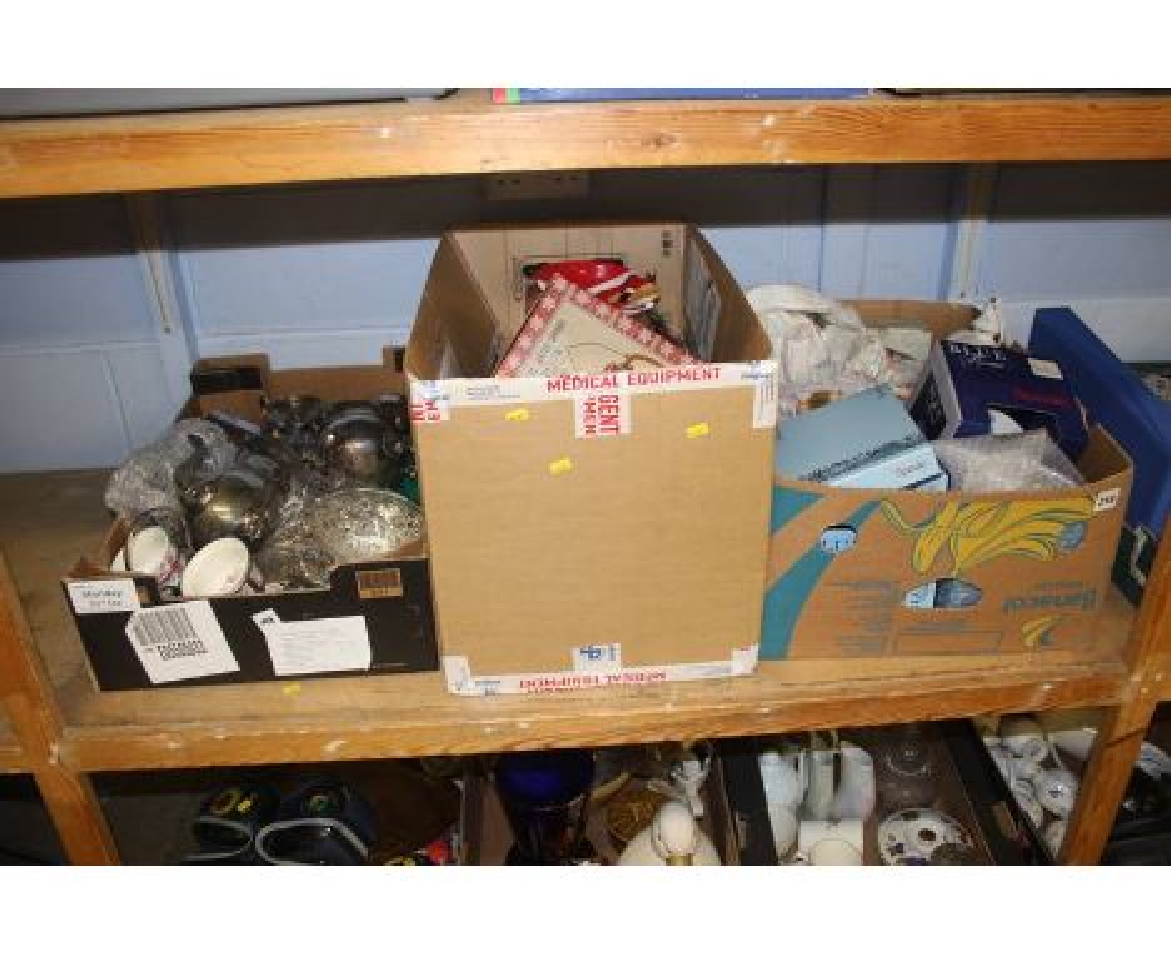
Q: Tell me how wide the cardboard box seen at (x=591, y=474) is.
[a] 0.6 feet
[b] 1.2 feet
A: [b]
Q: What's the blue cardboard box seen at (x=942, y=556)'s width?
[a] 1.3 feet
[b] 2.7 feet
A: [a]
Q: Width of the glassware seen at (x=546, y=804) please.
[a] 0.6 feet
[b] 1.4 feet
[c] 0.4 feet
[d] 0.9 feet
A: [c]
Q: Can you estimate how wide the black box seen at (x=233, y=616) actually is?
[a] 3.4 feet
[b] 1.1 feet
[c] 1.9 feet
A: [b]
